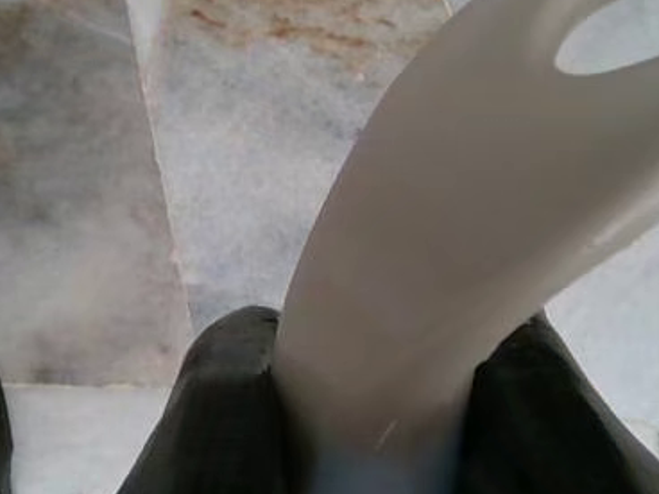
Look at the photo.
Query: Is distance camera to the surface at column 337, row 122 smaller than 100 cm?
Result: Yes
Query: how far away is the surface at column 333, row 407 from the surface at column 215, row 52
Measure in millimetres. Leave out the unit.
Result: 652
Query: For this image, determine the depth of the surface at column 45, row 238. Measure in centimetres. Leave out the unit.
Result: 62.6
